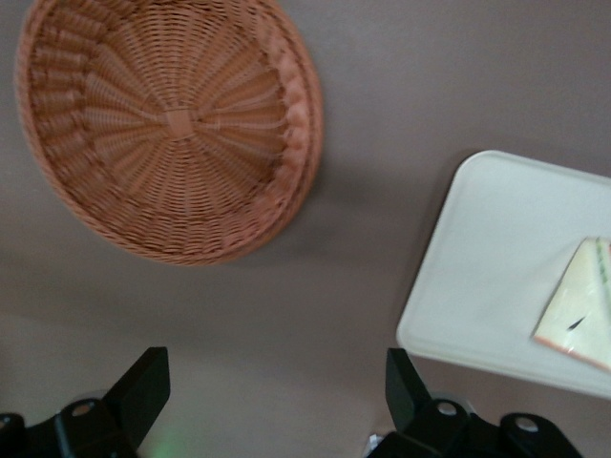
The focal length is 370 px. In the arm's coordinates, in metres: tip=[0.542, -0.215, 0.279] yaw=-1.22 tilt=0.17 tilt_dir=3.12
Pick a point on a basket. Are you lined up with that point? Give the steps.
Basket: pixel (173, 125)
Where the gripper would land: (310, 202)
Error right in the image ≈ -0.143 m
Error up in the image ≈ 0.087 m
Image right, in the arm's axes = (cos(yaw), sin(yaw)) = (cos(-1.22), sin(-1.22)) = (0.344, -0.939)
Image up, in the arm's axes = (-sin(yaw), cos(yaw)) = (0.939, 0.344)
Move = error right × image right + error up × image up = -0.143 × (0.344, -0.939) + 0.087 × (0.939, 0.344) = (0.033, 0.164) m
Goal = tip + move = (0.542, -0.215) + (0.033, 0.164) = (0.575, -0.051) m
Distance to move = √(0.033² + 0.164²) = 0.167 m
Lined up (within 0.02 m)? 0.167 ≥ 0.02, so no
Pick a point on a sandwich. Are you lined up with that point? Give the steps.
Sandwich: pixel (581, 309)
Where the gripper would land: (310, 202)
Error right in the image ≈ 0.326 m
Error up in the image ≈ -0.131 m
Image right, in the arm's axes = (cos(yaw), sin(yaw)) = (cos(-1.22), sin(-1.22)) = (0.344, -0.939)
Image up, in the arm's axes = (-sin(yaw), cos(yaw)) = (0.939, 0.344)
Move = error right × image right + error up × image up = 0.326 × (0.344, -0.939) + (-0.131) × (0.939, 0.344) = (-0.011, -0.351) m
Goal = tip + move = (0.542, -0.215) + (-0.011, -0.351) = (0.531, -0.566) m
Distance to move = √((-0.011)² + (-0.351)²) = 0.351 m
Lined up (within 0.02 m)? 0.351 ≥ 0.02, so no
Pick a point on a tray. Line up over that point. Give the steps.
Tray: pixel (496, 259)
Where the gripper would land: (310, 202)
Error right in the image ≈ 0.217 m
Error up in the image ≈ -0.068 m
Image right, in the arm's axes = (cos(yaw), sin(yaw)) = (cos(-1.22), sin(-1.22)) = (0.344, -0.939)
Image up, in the arm's axes = (-sin(yaw), cos(yaw)) = (0.939, 0.344)
Move = error right × image right + error up × image up = 0.217 × (0.344, -0.939) + (-0.068) × (0.939, 0.344) = (0.011, -0.227) m
Goal = tip + move = (0.542, -0.215) + (0.011, -0.227) = (0.553, -0.442) m
Distance to move = √(0.011² + (-0.227)²) = 0.227 m
Already lined up (within 0.02 m)? 0.227 ≥ 0.02, so no
